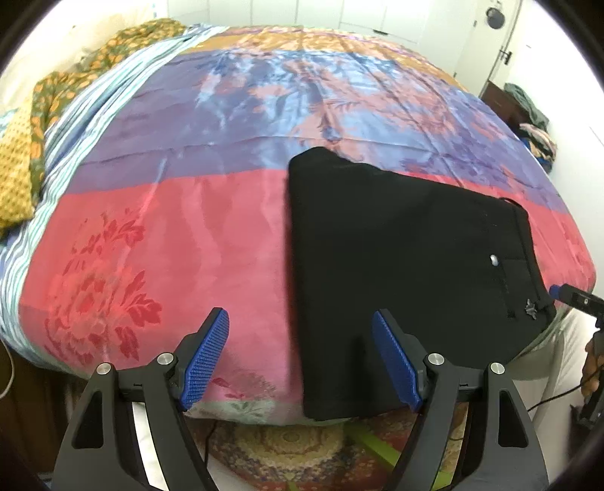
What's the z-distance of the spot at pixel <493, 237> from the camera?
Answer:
~17.8 centimetres
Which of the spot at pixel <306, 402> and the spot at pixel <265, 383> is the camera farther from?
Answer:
The spot at pixel <265, 383>
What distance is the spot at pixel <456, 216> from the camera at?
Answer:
~18.7 centimetres
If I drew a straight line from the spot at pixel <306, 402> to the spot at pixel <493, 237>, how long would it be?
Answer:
~23.1 centimetres
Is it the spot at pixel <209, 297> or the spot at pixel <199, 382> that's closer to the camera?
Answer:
The spot at pixel <199, 382>
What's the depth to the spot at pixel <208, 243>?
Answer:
~20.4 centimetres
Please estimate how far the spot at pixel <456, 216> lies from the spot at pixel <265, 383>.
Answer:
~22.4 centimetres
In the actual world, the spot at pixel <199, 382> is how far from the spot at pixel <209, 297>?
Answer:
~10.9 centimetres
